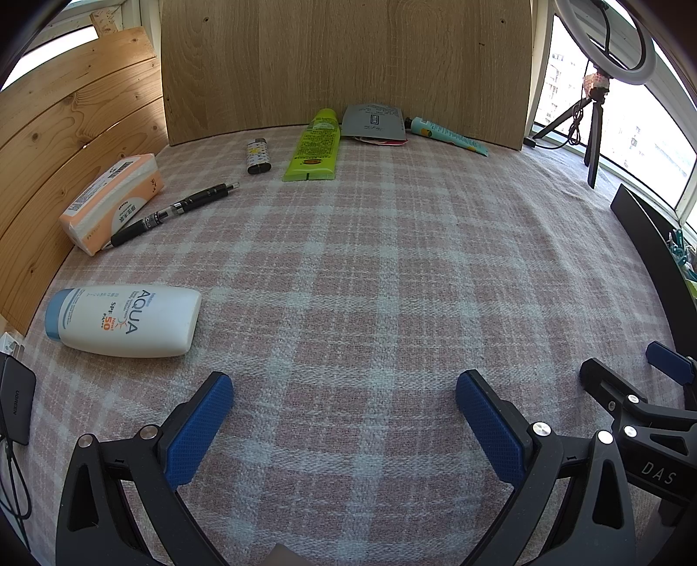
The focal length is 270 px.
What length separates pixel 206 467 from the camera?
0.282ft

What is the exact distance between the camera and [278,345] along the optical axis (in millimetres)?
123

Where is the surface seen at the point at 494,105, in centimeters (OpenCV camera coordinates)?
(20.6, -26.1, 25.4)

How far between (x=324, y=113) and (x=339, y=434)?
0.325 meters

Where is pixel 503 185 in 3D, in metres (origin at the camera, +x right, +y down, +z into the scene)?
(0.162, -0.112, 0.220)

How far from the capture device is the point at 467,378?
9.8 cm

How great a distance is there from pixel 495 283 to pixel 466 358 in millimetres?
57

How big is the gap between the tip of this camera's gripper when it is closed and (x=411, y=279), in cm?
6.0

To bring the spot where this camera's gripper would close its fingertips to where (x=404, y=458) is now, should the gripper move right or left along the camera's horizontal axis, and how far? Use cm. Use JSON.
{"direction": "right", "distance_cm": 2.4}

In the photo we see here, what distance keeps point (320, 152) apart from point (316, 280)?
15.4 cm

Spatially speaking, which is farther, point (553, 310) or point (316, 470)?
point (553, 310)

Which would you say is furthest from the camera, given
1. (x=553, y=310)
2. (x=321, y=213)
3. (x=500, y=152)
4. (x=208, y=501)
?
(x=500, y=152)

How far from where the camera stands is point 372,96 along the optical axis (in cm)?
27.5

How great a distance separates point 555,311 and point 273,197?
21.9 cm

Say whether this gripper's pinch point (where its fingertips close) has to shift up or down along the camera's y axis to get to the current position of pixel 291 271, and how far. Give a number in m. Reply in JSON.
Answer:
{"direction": "up", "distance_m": 0.048}

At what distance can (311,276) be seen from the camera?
0.485 feet

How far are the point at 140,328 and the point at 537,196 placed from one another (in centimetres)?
34.5

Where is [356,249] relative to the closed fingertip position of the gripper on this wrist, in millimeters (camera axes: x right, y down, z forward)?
(8, -62, 30)

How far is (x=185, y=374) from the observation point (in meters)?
0.111

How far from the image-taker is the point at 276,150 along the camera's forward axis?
0.256m

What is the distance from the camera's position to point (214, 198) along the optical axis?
19.7 centimetres

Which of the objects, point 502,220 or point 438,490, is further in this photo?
point 502,220

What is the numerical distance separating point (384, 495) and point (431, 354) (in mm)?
67

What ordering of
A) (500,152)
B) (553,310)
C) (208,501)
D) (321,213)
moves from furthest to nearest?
(500,152) → (321,213) → (553,310) → (208,501)

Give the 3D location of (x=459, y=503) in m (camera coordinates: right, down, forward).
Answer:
(0.047, 0.085, 0.077)

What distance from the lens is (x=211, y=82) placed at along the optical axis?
256 mm

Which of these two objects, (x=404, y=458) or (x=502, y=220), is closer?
(x=404, y=458)
